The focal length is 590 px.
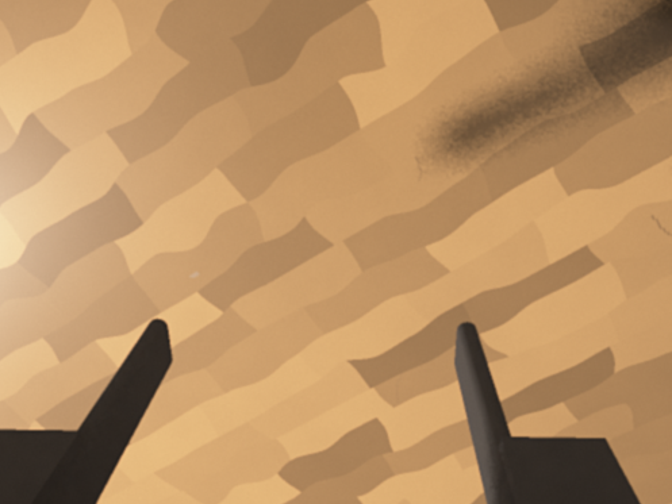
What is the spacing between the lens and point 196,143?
143 millimetres

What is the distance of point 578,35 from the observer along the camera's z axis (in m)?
0.13

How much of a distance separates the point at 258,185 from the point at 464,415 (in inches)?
3.59

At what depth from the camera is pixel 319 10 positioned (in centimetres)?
12.9

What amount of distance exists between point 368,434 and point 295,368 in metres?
0.03

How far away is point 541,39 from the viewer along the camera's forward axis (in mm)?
129

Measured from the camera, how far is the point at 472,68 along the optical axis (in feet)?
0.43

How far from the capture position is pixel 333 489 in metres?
0.19

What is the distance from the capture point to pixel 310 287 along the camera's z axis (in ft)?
0.52

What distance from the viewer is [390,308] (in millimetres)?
161

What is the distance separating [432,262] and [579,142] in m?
0.05

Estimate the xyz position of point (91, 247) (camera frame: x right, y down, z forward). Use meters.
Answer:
(-0.064, -0.001, 0.157)

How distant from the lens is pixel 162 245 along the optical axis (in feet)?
0.51

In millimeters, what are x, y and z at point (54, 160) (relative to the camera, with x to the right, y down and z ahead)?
(-68, -22, 147)

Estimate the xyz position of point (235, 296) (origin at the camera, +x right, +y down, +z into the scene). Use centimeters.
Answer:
(-2.7, 1.2, 16.1)

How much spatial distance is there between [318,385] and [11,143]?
0.10 m
